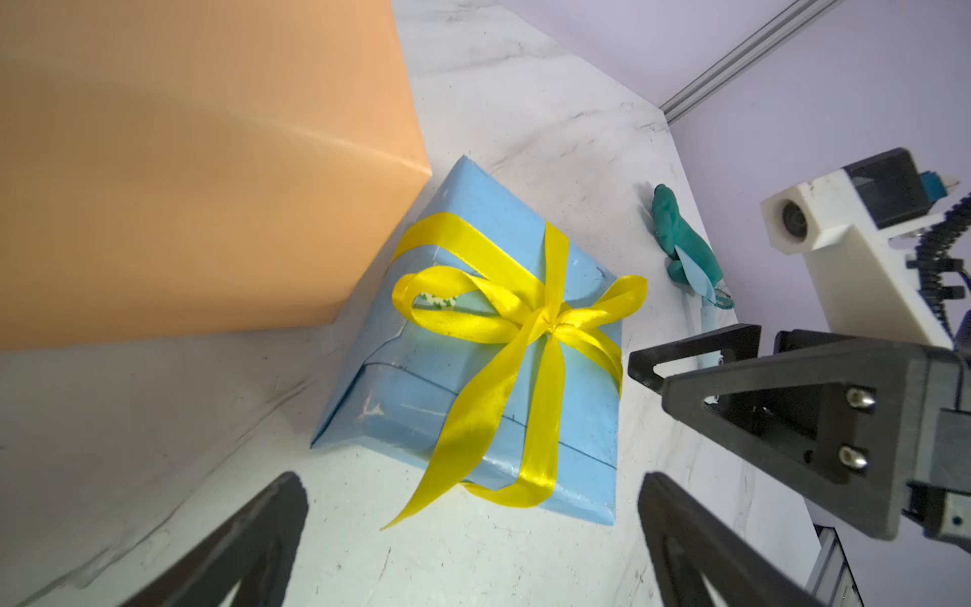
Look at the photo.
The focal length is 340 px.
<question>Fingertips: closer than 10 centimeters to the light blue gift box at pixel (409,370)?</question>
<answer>yes</answer>
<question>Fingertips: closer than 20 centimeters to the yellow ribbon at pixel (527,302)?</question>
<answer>yes</answer>
